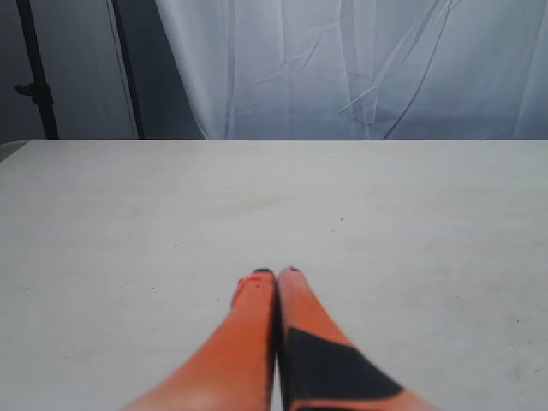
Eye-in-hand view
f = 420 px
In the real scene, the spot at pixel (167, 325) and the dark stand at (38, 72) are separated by 562 millimeters, point to point.
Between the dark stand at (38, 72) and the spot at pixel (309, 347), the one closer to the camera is the spot at pixel (309, 347).
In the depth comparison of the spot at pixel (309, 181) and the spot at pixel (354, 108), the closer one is the spot at pixel (309, 181).
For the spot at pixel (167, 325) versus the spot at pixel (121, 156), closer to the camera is the spot at pixel (167, 325).
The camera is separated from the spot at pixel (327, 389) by 64 millimeters.
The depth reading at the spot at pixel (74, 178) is 581 millimeters.
